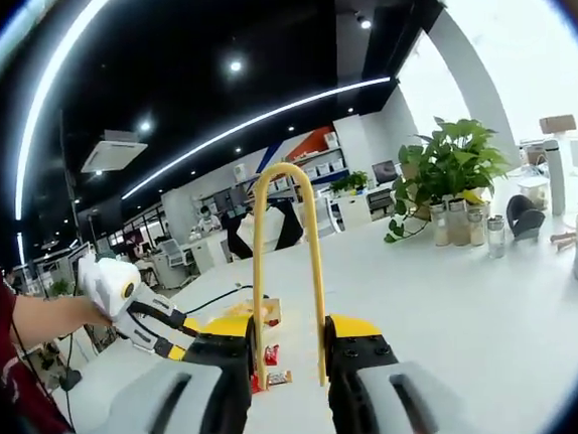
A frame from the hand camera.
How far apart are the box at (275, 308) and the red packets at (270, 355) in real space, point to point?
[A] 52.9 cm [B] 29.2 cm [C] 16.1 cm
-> C
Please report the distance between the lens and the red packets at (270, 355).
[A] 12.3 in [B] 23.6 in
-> A
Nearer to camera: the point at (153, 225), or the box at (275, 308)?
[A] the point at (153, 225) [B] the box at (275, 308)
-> B
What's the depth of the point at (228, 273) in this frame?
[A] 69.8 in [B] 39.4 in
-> B
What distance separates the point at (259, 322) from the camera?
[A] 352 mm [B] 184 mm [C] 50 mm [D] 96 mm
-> D
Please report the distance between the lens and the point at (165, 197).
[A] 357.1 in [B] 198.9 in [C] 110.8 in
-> B
